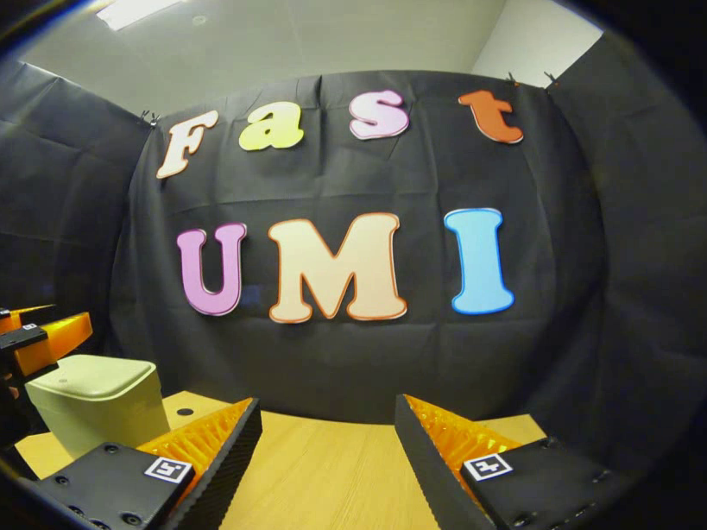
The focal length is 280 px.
**Would you say the wooden table at (331,493) sits under 80 centimetres away from the camera?
[a] Yes
[b] No**
a

**distance from camera to the spot at (562,346)?
[a] 110.7 centimetres
[b] 58.3 centimetres**
b

**what is distance of the spot at (239,503) to the camera
[a] 8.6 centimetres
[b] 28.3 centimetres
[c] 15.6 centimetres
[d] 4.7 centimetres**
b

**does the camera sit more than 100 centimetres from the spot at (273,366)
[a] Yes
[b] No**
b

**I'd like the distance from the camera to the spot at (501,317).
[a] 128.5 centimetres
[b] 61.2 centimetres**
b

**the depth at the spot at (409,143)?
[a] 38.3 centimetres
[b] 74.5 centimetres**
b

